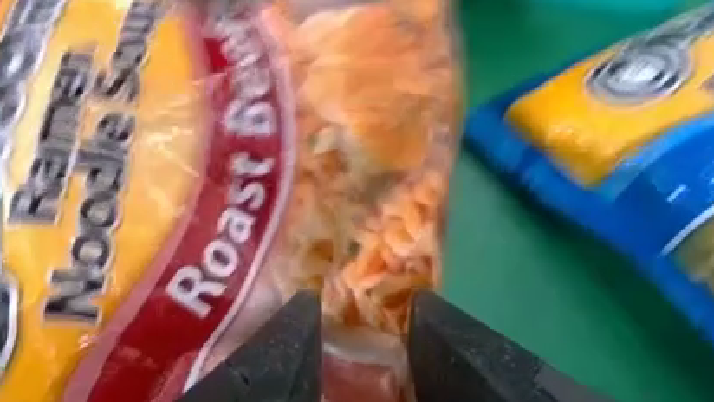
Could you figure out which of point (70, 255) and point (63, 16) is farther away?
Point (63, 16).
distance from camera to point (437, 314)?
94 millimeters.
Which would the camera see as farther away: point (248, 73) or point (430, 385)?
Point (248, 73).
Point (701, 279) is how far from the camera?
125 millimeters.
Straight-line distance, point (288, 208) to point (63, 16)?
65 millimeters.
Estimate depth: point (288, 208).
109 millimeters.
